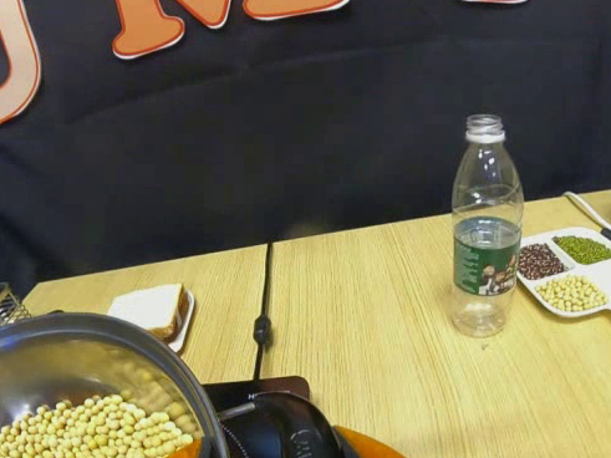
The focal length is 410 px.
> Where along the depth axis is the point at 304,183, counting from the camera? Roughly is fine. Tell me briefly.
Somewhere near 63 cm.
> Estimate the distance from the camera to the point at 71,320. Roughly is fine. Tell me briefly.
It's about 20 cm away.
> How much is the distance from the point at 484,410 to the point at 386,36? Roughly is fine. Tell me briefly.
55 cm
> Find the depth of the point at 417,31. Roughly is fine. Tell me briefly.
Looks like 51 cm.
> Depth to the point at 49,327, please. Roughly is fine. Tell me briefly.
Approximately 20 cm.
